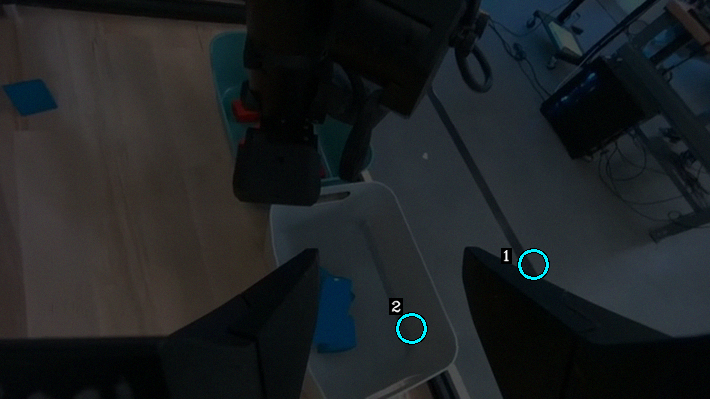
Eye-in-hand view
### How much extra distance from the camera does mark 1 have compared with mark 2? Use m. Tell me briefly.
The extra depth of mark 1 over mark 2 is 1.42 metres.

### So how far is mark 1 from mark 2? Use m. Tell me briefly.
Taking depth into account, mark 1 and mark 2 are 1.64 metres apart.

